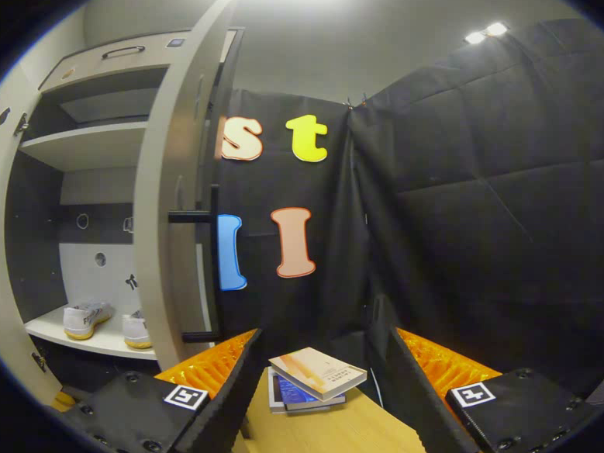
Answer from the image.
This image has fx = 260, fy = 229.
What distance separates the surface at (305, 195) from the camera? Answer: 1051 mm.
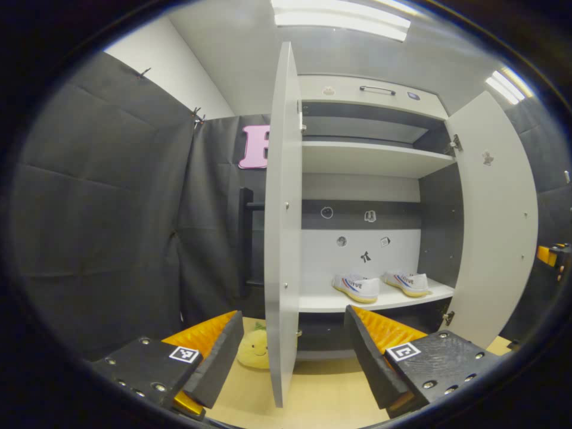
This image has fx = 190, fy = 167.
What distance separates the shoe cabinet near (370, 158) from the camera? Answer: 578 mm.
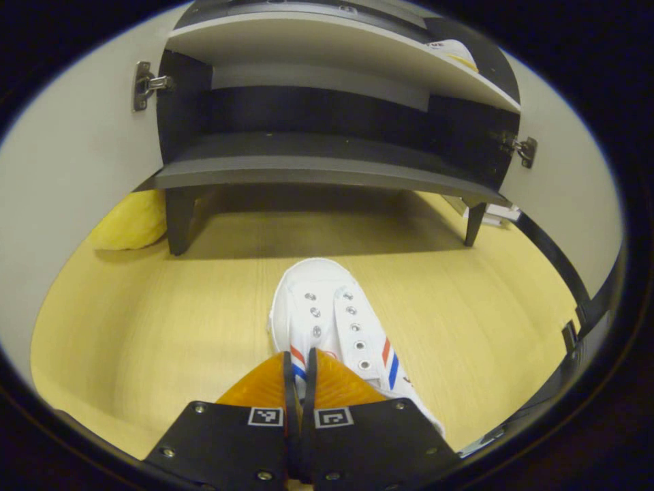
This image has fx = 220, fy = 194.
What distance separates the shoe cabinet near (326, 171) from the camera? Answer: 193 mm.
